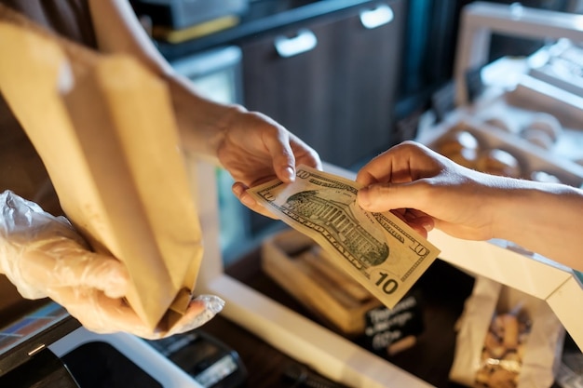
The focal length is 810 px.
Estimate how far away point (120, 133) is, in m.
0.488
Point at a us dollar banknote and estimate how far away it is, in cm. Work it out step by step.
Position in the image: (351, 231)
Opposite edges: (271, 180), (418, 277)
Size in pixels = √((418 - 271)² + (277 - 180)²) = 176 px
Physical size ≈ 14.6 cm
Distance = focal length × physical size / size in pixels = 810 × 14.6 / 176 = 67.2 cm
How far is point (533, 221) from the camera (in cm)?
68.7
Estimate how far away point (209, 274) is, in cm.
91.3
